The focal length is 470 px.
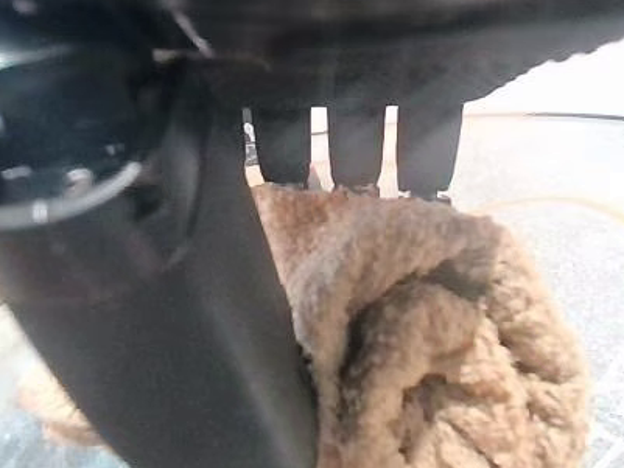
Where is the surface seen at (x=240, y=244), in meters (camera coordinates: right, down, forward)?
(-0.010, 0.002, 0.066)

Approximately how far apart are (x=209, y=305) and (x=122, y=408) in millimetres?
21

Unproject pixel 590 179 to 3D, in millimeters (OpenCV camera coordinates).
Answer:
(121, -24, 204)

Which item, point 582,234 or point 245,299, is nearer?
point 245,299

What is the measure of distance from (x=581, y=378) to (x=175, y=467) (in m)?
0.069

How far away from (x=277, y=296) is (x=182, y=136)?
0.029 meters

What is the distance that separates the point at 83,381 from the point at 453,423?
0.056 metres

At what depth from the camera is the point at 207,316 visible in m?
0.063

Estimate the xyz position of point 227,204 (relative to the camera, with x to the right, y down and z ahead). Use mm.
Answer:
(-11, -4, 64)

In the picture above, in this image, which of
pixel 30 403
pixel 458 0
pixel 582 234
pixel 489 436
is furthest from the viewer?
pixel 582 234

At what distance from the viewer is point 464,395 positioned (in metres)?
0.077

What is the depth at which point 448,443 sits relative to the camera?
0.075m

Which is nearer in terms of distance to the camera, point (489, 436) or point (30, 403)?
point (489, 436)

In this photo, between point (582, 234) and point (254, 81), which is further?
point (582, 234)

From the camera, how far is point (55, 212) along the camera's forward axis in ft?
0.168

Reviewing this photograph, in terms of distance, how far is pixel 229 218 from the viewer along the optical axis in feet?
0.212

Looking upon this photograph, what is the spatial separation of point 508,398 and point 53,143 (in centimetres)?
7.5

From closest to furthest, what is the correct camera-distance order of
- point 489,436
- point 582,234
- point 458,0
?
point 458,0, point 489,436, point 582,234

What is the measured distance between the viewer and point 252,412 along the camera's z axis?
0.070 metres

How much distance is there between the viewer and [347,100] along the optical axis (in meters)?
0.072

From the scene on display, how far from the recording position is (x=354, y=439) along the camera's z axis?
0.075 meters

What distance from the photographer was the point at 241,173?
69mm

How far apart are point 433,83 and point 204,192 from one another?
0.036 m
